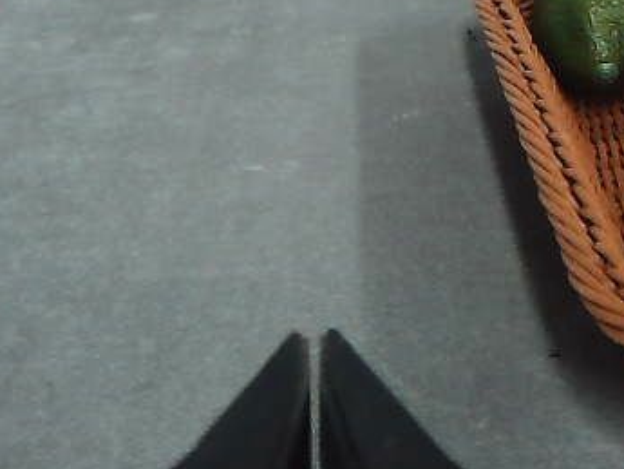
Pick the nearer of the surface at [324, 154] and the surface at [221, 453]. the surface at [221, 453]
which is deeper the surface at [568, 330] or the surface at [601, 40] the surface at [601, 40]
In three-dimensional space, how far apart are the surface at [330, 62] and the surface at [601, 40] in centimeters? 15.9 centimeters
